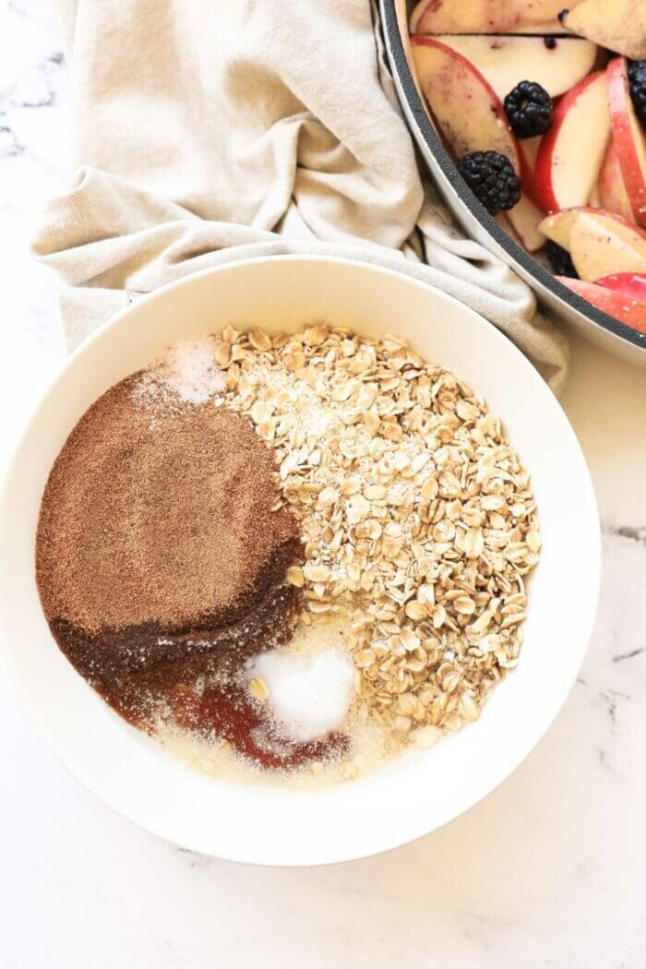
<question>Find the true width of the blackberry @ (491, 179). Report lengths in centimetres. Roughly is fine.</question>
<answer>About 2 centimetres.</answer>
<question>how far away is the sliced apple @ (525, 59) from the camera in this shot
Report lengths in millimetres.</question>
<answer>About 526 millimetres.</answer>
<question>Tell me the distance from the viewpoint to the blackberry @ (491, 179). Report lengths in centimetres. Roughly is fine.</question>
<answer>About 50 centimetres.</answer>
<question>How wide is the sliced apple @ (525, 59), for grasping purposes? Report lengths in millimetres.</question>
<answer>About 27 millimetres.</answer>
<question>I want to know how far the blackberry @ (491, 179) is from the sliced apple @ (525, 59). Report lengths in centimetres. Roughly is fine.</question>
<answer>About 6 centimetres.</answer>
